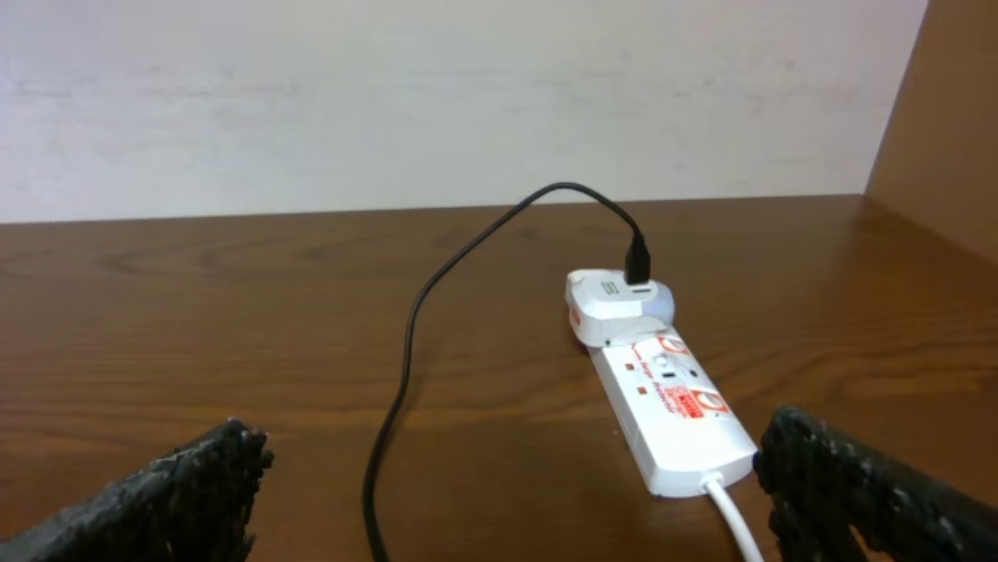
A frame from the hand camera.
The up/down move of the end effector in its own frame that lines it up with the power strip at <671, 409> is 5 inches down.
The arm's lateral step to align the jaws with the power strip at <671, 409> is 4 inches right.
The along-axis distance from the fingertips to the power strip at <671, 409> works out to 7 inches.
